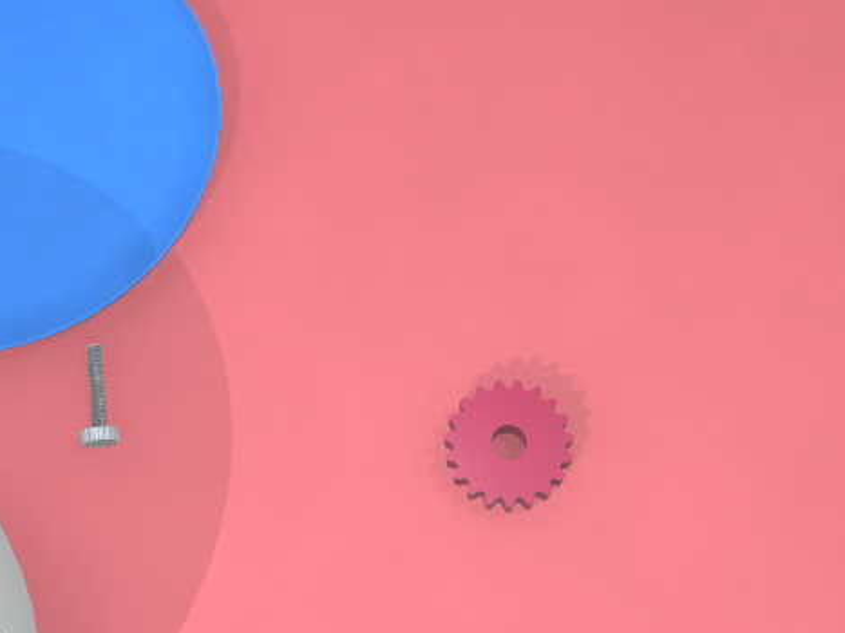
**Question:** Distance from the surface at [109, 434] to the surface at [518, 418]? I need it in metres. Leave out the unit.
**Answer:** 0.16

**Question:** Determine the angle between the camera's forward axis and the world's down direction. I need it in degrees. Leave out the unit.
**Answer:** 18

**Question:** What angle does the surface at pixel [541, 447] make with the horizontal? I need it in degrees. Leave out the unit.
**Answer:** 0

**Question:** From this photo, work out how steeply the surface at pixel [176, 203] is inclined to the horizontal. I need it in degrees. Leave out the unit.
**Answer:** 20

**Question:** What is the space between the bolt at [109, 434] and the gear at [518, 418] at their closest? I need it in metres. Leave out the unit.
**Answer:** 0.13

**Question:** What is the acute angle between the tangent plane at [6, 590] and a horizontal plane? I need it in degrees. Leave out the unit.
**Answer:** 85

